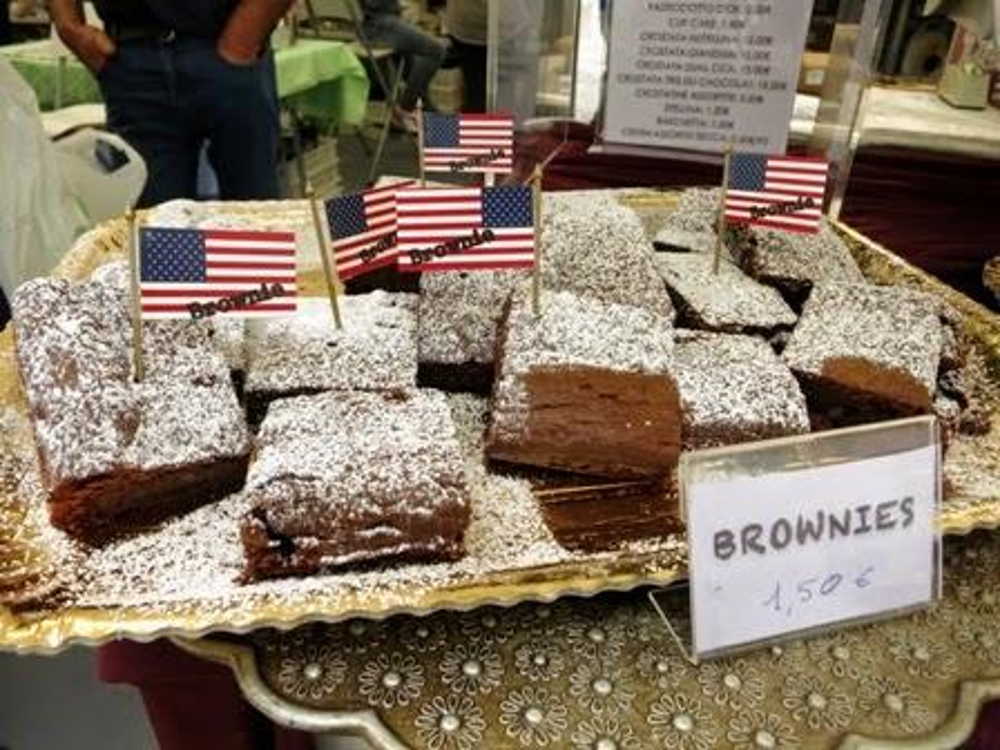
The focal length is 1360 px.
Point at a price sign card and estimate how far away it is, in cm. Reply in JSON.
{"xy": [811, 532], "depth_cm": 44.1}
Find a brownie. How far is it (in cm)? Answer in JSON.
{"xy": [119, 414], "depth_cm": 49.5}
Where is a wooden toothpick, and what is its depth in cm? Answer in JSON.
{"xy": [135, 297], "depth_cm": 51.5}
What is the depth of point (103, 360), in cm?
51.7
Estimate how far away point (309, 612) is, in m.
0.44
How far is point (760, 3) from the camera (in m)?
0.73
